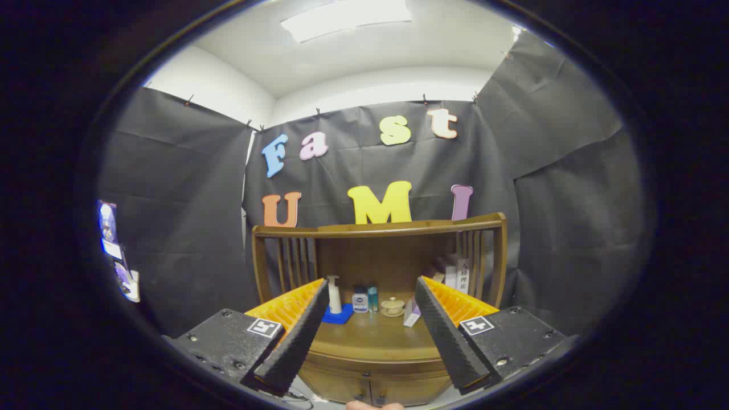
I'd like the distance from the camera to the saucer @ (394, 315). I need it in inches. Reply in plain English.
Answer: From the viewpoint of this photo, the saucer @ (394, 315) is 20 in away.
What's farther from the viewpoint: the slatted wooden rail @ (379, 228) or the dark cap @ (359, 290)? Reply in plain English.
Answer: Between the slatted wooden rail @ (379, 228) and the dark cap @ (359, 290), the one lying at greater depth is the dark cap.
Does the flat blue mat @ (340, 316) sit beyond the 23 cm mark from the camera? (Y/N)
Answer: Y.
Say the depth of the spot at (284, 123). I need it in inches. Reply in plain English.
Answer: From the lens, the spot at (284, 123) is about 49 in away.
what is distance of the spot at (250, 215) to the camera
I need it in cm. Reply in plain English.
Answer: The depth of the spot at (250, 215) is 108 cm.
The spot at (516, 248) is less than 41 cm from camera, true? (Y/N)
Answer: N.
